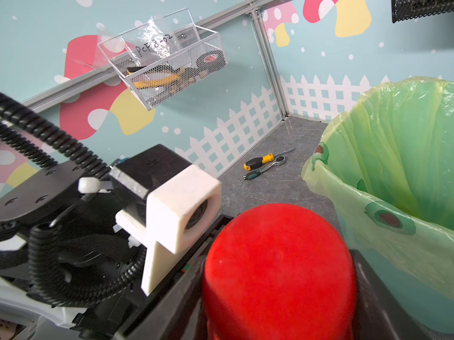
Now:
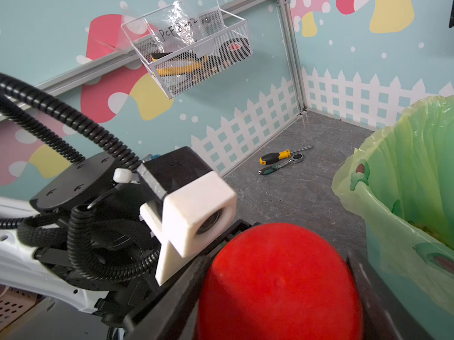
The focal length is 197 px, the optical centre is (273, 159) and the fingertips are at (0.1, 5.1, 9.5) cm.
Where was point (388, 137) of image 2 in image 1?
[344, 121]
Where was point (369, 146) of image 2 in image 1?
[328, 130]
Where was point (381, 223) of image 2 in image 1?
[339, 197]
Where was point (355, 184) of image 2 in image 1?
[314, 163]
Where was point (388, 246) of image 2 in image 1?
[350, 219]
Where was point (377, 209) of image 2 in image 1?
[333, 182]
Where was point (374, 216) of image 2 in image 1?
[334, 192]
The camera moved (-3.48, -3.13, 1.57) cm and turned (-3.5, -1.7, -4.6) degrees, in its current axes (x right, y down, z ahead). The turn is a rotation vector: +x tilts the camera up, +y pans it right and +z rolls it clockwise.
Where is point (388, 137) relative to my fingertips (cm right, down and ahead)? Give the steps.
Match in image 1: (344, 121)
Lens distortion: small
Without the rotation = (344, 121) rotated by (3.5, 1.7, 4.6) degrees = (355, 114)
Shift in x = 355 - 388 = -33 px
Pixels from centre = 355 - 273 = 82 px
Depth = (focal length * move right - pixels from centre * move ahead) / shift = (197 * (-3.48) - 82 * 1.57) / (-33) = (-685.56 - 128.74) / (-33) = -814.3 / (-33) = 24.7 cm
Right of the camera: about 14.4 cm
Down from the camera: about -2.6 cm
Offset = (right, down, depth) - fingertips = (14.4, -2.6, 24.7) - (0.1, 5.1, 9.5) = (14.3, -7.7, 15.2) cm
Would the fingertips close on that exact spot? no
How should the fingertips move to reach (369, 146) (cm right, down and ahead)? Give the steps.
Match in image 1: (328, 130)
Lens distortion: small
Without the rotation = (328, 130) rotated by (3.5, 1.7, 4.6) degrees = (338, 122)
Shift in x = 338 - 369 = -31 px
Pixels from centre = 338 - 273 = 65 px
Depth = (focal length * move right - pixels from centre * move ahead) / shift = (197 * (-3.48) - 65 * 1.57) / (-31) = (-685.56 - 102.05) / (-31) = -787.61 / (-31) = 25.4 cm
Right of the camera = (x - centre x) * depth / focal length = (369 - 273) * 25.4 / 197 = 12.4 cm
Down from the camera = (y - centre y) * depth / focal length = (146 - 159) * 25.4 / 197 = -1.7 cm
Offset = (right, down, depth) - fingertips = (12.4, -1.7, 25.4) - (0.1, 5.1, 9.5) = (12.3, -6.8, 15.9) cm
Would the fingertips close on that exact spot? no
